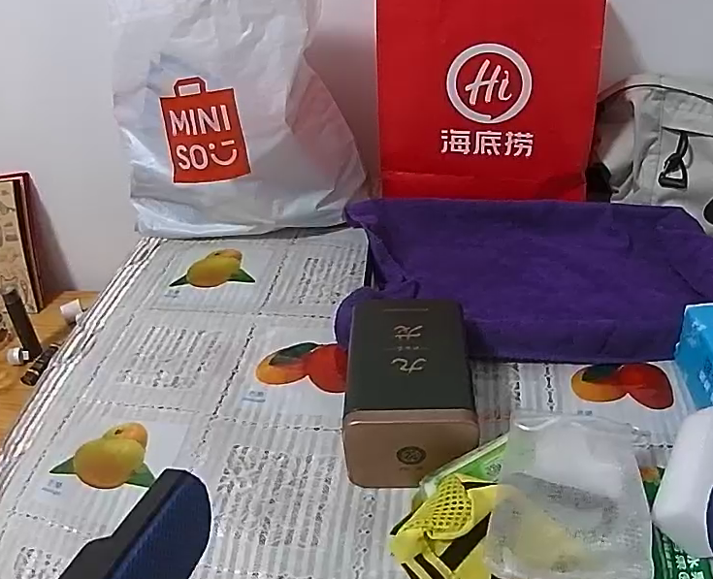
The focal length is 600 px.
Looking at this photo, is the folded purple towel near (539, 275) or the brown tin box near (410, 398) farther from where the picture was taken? The folded purple towel, by depth.
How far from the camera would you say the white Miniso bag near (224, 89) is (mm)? The depth is 515 mm.
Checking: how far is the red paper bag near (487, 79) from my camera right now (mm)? About 562 mm.
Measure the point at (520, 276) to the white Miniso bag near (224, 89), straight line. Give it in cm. The distance is about 33 cm.
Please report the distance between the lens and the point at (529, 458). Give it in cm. 30 cm.
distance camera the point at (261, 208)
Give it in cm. I'd estimate 60 cm.
